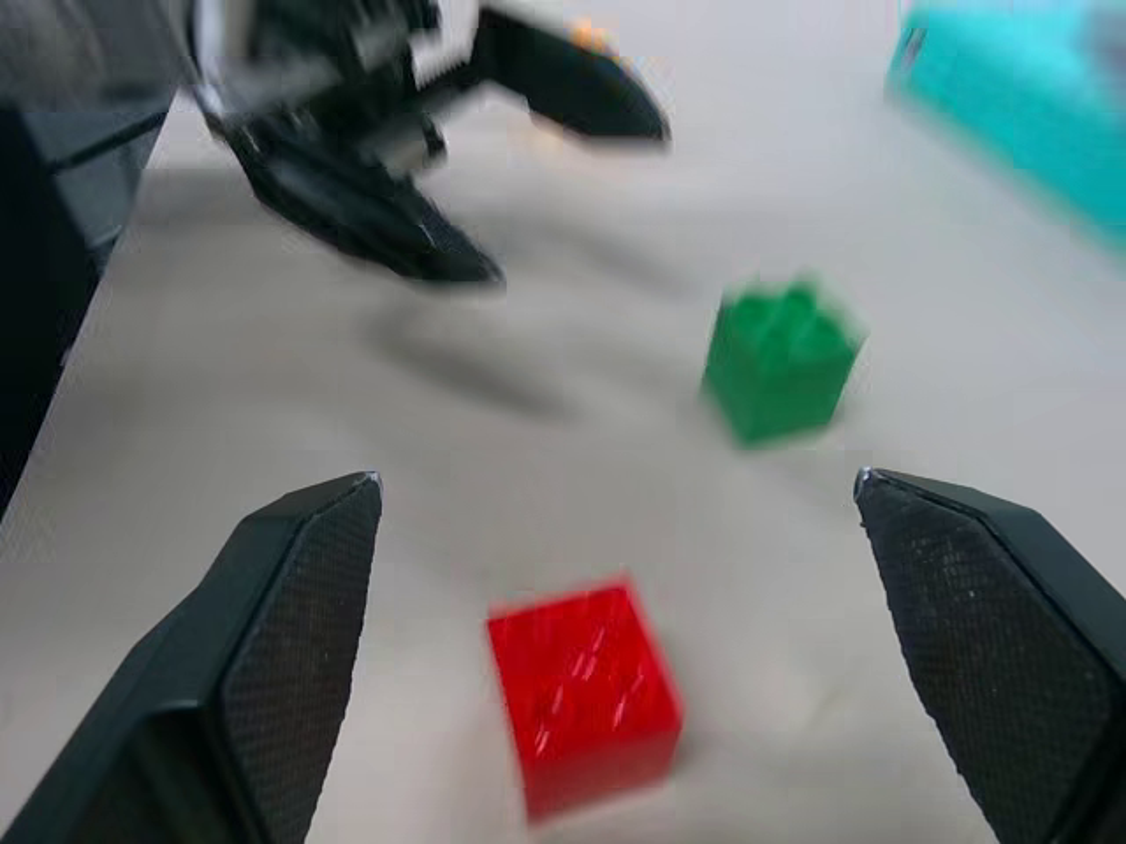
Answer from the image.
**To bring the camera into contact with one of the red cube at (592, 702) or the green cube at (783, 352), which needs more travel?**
The green cube.

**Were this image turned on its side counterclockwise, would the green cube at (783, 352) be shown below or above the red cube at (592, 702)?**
Above.

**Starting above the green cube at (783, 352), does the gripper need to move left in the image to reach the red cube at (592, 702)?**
Yes.

